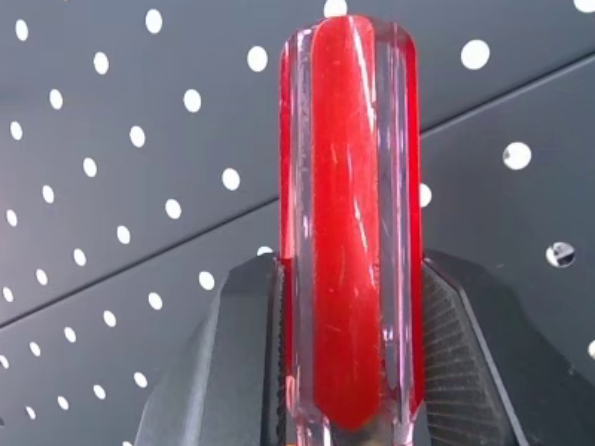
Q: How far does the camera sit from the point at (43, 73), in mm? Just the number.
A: 194
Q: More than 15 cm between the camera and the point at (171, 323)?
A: yep
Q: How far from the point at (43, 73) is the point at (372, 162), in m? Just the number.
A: 0.149
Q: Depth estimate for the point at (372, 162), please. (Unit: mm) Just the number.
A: 88
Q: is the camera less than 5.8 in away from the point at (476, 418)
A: yep
